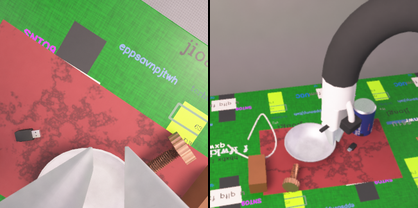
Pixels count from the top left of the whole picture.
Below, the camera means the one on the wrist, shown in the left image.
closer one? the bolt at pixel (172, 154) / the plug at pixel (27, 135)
Should be the bolt.

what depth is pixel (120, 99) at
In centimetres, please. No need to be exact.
Depth: 29 centimetres.

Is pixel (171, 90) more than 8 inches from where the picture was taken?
yes

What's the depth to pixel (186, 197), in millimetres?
It's about 296 millimetres away.

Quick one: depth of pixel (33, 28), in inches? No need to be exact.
The depth is 11 inches.

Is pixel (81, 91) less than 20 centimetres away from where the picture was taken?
no

